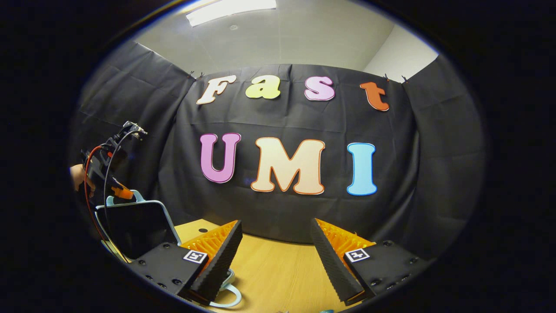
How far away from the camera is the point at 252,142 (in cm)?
74.0

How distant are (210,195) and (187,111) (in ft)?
2.481

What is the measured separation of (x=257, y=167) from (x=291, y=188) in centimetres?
21.2

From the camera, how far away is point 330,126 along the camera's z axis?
72.1 cm

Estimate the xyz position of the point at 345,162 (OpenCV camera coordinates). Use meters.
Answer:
(0.358, 0.012, 0.674)

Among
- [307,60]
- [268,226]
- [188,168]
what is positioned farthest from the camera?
[307,60]

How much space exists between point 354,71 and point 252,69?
816mm

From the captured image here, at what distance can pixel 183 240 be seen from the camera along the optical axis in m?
0.465

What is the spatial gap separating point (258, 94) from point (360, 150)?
732 millimetres

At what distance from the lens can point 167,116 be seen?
0.787 meters

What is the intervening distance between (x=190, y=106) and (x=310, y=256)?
1.387 metres

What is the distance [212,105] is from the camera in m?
0.836

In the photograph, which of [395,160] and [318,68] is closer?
[395,160]

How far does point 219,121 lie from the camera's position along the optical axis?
794 mm

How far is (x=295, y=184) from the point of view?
2.246ft

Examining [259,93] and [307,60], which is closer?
[259,93]

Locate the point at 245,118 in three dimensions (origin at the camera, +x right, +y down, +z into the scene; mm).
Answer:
(-193, -280, 779)

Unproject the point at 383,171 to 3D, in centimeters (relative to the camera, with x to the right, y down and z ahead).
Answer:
(58.6, 7.0, 61.0)

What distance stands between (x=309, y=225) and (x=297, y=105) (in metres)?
0.771

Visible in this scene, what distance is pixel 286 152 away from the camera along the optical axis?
715mm

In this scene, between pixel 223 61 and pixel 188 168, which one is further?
pixel 223 61

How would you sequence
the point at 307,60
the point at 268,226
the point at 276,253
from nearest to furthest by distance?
the point at 276,253
the point at 268,226
the point at 307,60

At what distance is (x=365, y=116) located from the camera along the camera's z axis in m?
0.687
